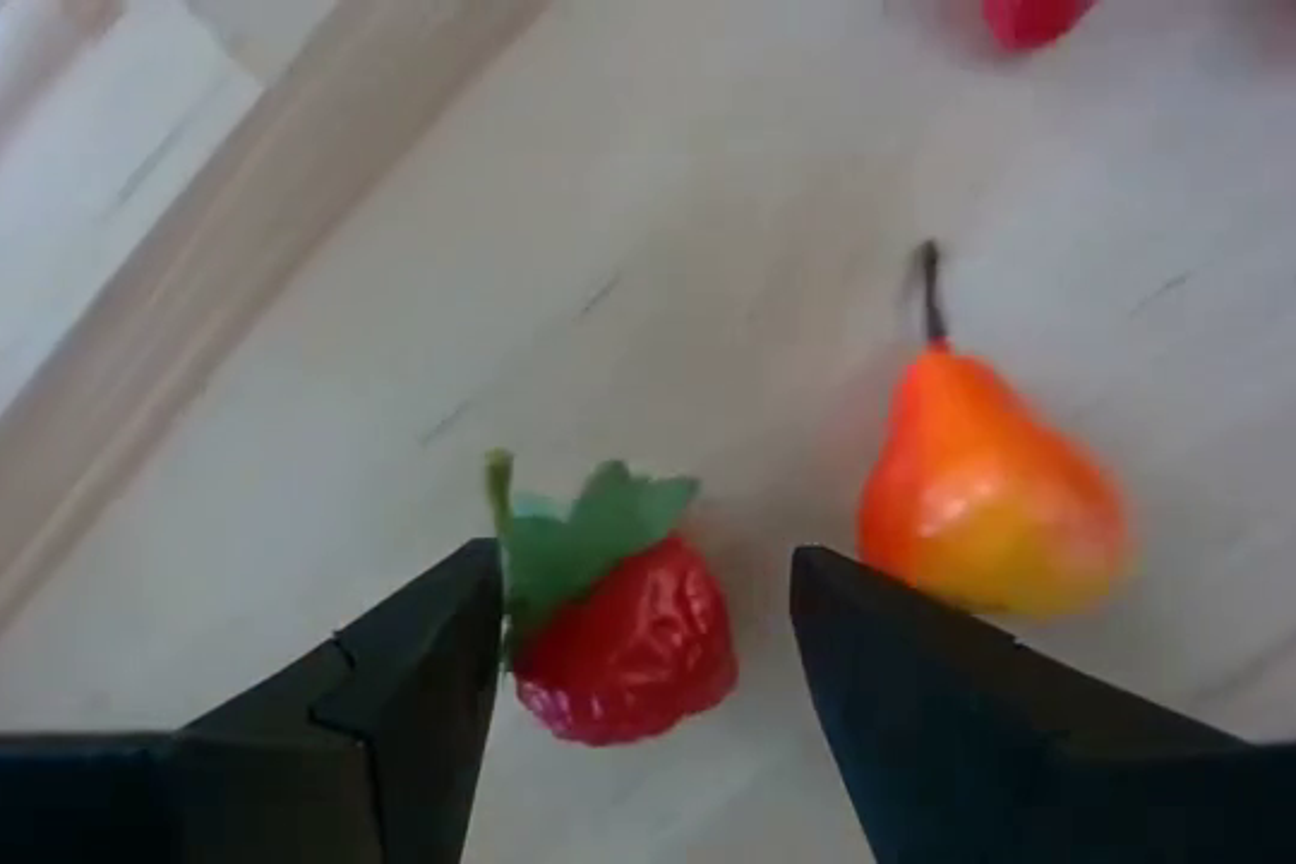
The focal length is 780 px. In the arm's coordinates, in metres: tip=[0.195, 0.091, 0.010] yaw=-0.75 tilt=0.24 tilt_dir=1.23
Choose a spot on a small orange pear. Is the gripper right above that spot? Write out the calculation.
Small orange pear: at (990, 505)
Where the gripper would land: (649, 574)
Error right in the image: about 0.039 m
Error up in the image: about 0.014 m
Image right, in the arm's axes = (cos(yaw), sin(yaw)) = (cos(-0.75), sin(-0.75)) = (0.732, -0.682)
Image up, in the arm's axes = (-sin(yaw), cos(yaw)) = (0.682, 0.732)
Move = error right * image right + error up * image up = 0.039 * (0.732, -0.682) + 0.014 * (0.682, 0.732) = (0.038, -0.016) m
Target = tip + move = (0.195, 0.091) + (0.038, -0.016) = (0.233, 0.075) m
Distance to move = sqrt(0.038^2 + (-0.016)^2) = 0.041 m
Lined up (within 0.02 m)? 0.041 >= 0.02, so no
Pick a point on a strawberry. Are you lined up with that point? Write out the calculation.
Strawberry: at (622, 658)
Where the gripper would land: (649, 574)
Error right in the image: about -0.004 m
Error up in the image: about -0.008 m
Image right, in the arm's axes = (cos(yaw), sin(yaw)) = (cos(-0.75), sin(-0.75)) = (0.732, -0.682)
Image up, in the arm's axes = (-sin(yaw), cos(yaw)) = (0.682, 0.732)
Move = error right * image right + error up * image up = -0.004 * (0.732, -0.682) + (-0.008) * (0.682, 0.732) = (-0.008, -0.003) m
Target = tip + move = (0.195, 0.091) + (-0.008, -0.003) = (0.187, 0.088) m
Distance to move = sqrt((-0.008)^2 + (-0.003)^2) = 0.009 m
Lined up (within 0.02 m)? 0.009 < 0.02, so yes
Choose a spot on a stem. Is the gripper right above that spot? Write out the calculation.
Stem: at (937, 327)
Where the gripper would land: (649, 574)
Error right in the image: about 0.039 m
Error up in the image: about 0.034 m
Image right, in the arm's axes = (cos(yaw), sin(yaw)) = (cos(-0.75), sin(-0.75)) = (0.732, -0.682)
Image up, in the arm's axes = (-sin(yaw), cos(yaw)) = (0.682, 0.732)
Move = error right * image right + error up * image up = 0.039 * (0.732, -0.682) + 0.034 * (0.682, 0.732) = (0.052, -0.002) m
Target = tip + move = (0.195, 0.091) + (0.052, -0.002) = (0.247, 0.089) m
Distance to move = sqrt(0.052^2 + (-0.002)^2) = 0.052 m
Lined up (within 0.02 m)? 0.052 >= 0.02, so no
